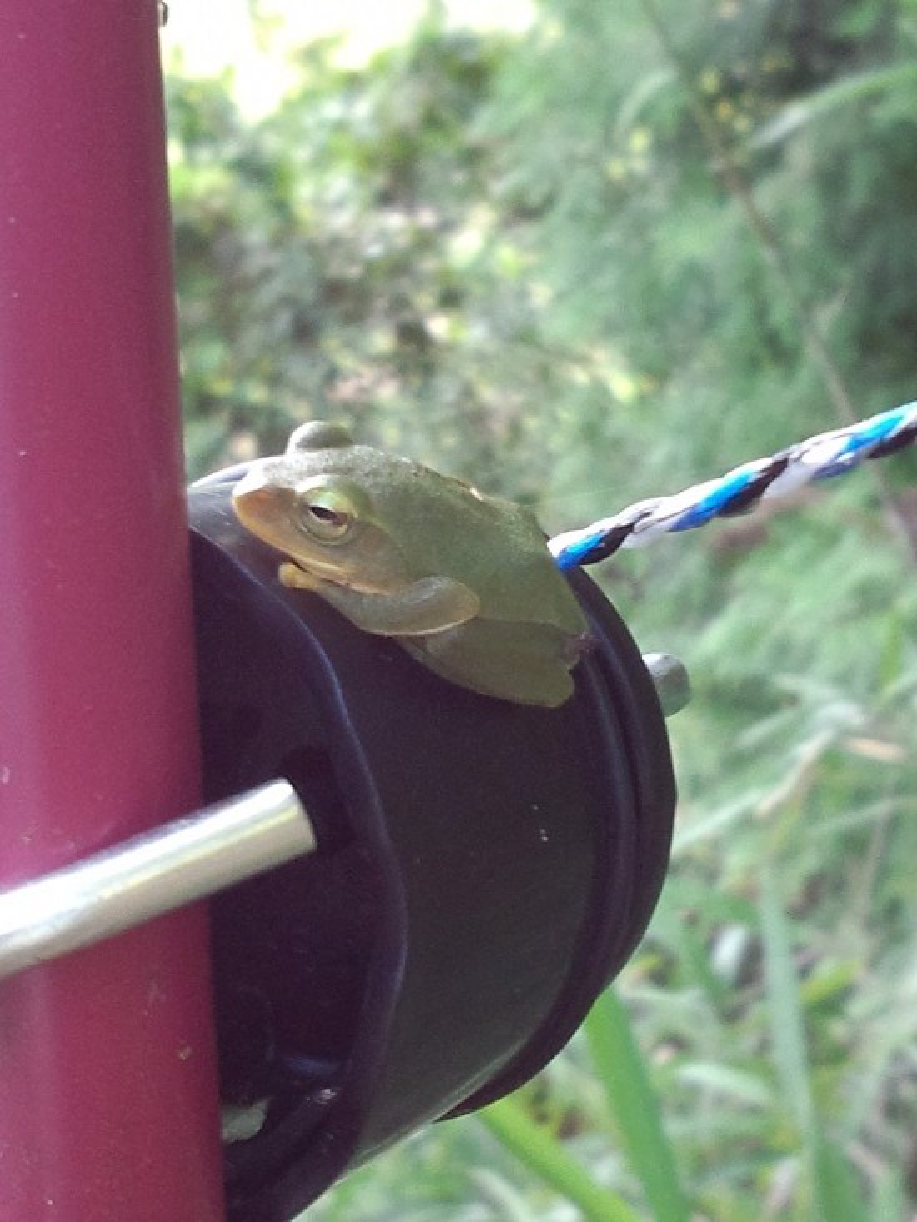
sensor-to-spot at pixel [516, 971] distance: 22.7 cm
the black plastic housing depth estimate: 20.6 cm
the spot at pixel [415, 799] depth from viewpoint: 20.8 cm
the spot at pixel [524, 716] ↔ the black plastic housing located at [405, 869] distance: 3.2 cm
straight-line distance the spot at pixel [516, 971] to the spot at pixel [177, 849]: 5.2 cm
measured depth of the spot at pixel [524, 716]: 23.1 cm
